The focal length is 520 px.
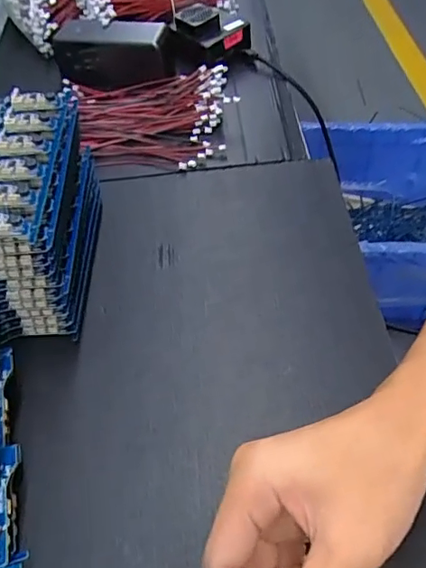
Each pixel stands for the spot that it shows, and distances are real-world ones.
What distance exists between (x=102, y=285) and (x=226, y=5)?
0.43 m

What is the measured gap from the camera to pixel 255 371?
0.37 m

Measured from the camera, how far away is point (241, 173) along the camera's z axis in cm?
49.9

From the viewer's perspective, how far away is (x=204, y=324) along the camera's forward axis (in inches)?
15.66

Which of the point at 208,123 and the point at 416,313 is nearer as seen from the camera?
the point at 208,123

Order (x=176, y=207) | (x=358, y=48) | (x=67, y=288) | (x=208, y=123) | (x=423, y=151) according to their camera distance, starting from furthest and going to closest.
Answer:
(x=358, y=48) > (x=423, y=151) > (x=208, y=123) > (x=176, y=207) > (x=67, y=288)

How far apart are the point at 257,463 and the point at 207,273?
0.23 metres

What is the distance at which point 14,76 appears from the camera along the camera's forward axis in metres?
0.66

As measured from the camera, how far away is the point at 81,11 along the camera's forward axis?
62.1cm

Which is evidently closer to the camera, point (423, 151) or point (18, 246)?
point (18, 246)

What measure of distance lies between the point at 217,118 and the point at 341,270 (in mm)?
225

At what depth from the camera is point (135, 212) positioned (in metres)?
0.48

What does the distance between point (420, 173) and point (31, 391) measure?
1.25m

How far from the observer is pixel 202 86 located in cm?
55.5

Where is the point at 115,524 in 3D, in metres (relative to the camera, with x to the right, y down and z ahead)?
(-0.057, 0.141, 0.303)

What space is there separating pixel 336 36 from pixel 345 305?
1.78 m

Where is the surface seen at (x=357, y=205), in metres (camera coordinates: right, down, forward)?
(0.394, -0.213, 1.408)

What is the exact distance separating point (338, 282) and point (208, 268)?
0.350ft

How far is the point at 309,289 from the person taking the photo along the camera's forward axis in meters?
0.41

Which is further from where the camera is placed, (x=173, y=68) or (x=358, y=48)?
(x=358, y=48)

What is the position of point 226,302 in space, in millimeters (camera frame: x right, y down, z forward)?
(11, 14, 407)

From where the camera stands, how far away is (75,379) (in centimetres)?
37.1

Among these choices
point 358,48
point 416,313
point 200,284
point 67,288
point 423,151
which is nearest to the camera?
point 67,288
